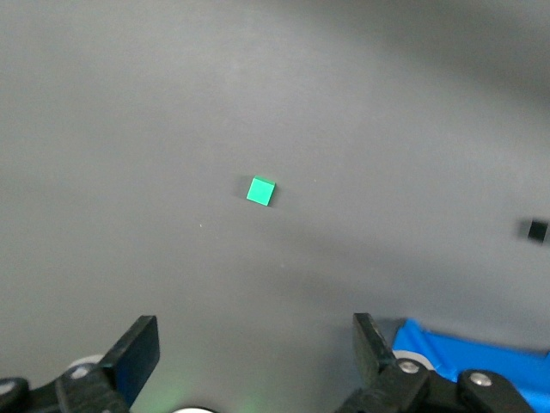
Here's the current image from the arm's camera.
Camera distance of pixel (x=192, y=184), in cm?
Somewhere near 56.4 cm.

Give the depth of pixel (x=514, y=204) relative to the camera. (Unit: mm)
About 547 mm.

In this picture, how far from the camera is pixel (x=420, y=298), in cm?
That's 59.4 cm.

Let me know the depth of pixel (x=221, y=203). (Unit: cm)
I'd estimate 57.0 cm.

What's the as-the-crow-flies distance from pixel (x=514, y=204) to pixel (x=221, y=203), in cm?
About 48.9 cm, straight-line.

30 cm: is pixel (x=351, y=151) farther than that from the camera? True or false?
True.

